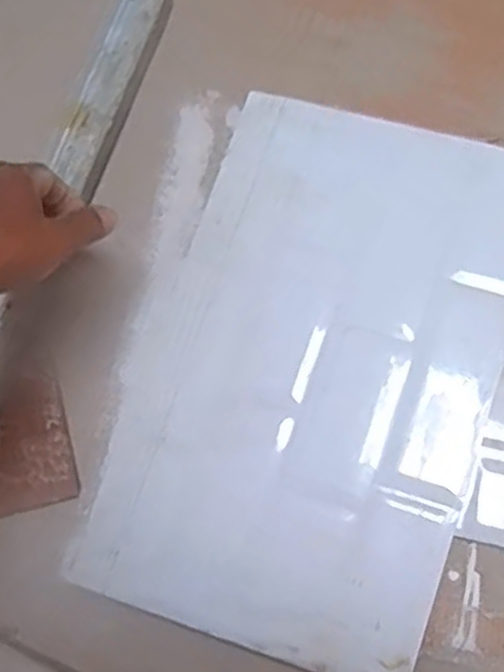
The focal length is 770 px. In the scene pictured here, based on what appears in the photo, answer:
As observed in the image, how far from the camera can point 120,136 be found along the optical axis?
0.66m

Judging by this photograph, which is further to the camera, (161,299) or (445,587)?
(161,299)

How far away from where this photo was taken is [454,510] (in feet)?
1.65

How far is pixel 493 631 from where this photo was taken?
1.638 feet

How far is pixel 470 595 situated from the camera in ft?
1.66

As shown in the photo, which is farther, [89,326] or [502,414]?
[89,326]

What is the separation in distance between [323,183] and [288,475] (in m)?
0.22

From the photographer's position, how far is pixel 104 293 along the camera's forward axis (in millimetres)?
615

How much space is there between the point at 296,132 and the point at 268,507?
11.29 inches

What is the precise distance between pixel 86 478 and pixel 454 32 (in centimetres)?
46.3

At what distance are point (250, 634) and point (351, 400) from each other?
0.18 meters

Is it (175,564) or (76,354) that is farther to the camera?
(76,354)

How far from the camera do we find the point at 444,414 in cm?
52.5

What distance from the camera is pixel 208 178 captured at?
2.035ft

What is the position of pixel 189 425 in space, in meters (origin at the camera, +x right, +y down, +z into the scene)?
(-0.045, 0.066, 0.561)

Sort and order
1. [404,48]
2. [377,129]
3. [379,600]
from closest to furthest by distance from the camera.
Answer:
1. [379,600]
2. [377,129]
3. [404,48]

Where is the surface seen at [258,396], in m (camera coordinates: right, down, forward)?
(0.005, 0.044, 0.552)

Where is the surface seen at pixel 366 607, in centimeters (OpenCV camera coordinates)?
(7.7, 18.4, 50.3)

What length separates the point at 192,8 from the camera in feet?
2.21

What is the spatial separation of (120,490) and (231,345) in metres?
0.13

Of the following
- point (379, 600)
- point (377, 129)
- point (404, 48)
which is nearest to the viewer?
point (379, 600)

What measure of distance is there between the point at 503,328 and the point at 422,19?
28.2 centimetres

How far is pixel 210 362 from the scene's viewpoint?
0.57 meters
